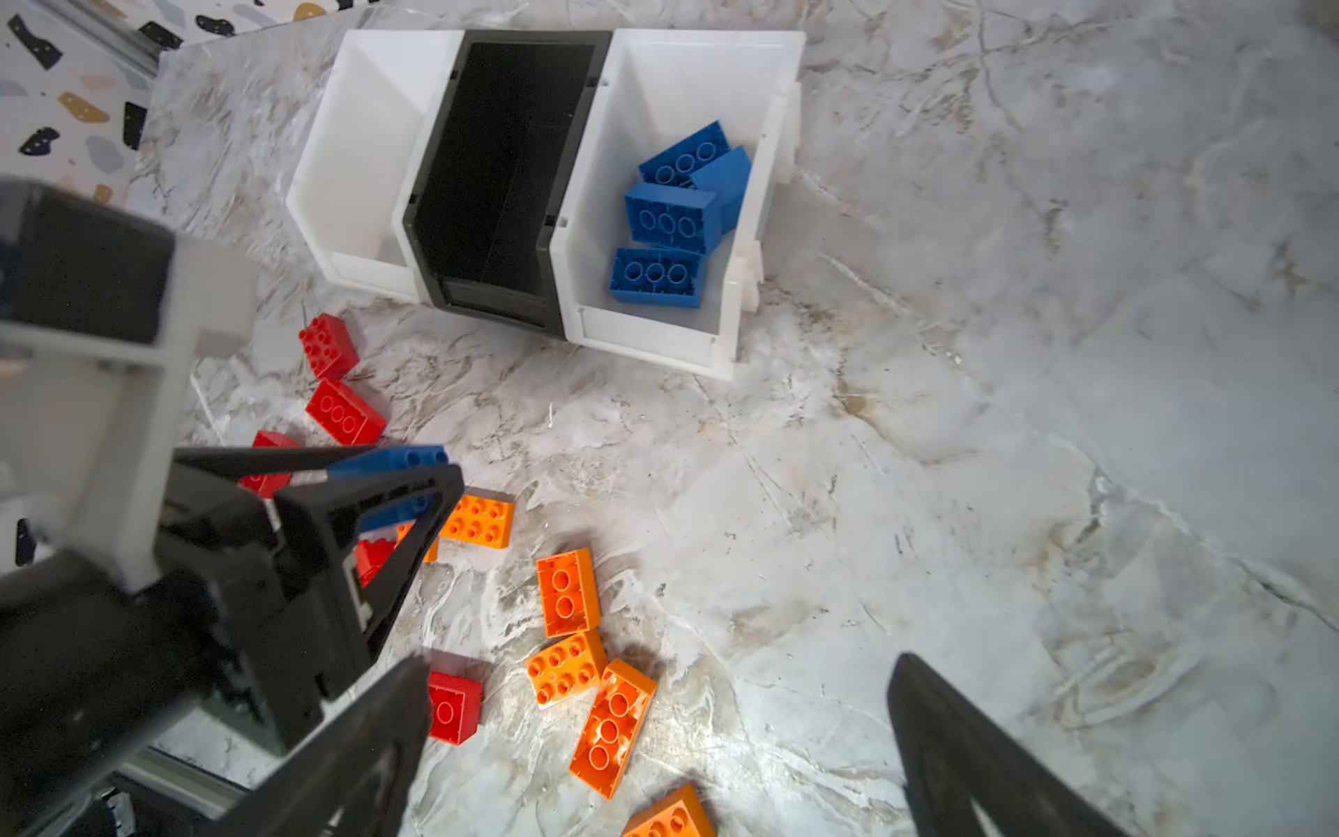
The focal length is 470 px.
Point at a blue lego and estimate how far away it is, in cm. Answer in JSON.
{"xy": [657, 277], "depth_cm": 33.3}
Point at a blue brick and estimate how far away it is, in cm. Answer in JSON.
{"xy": [671, 216], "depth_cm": 30.5}
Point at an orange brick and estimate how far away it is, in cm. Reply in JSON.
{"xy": [621, 707], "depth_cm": 29.3}
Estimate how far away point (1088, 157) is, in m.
0.28
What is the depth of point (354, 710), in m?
0.08
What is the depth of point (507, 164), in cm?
38.9
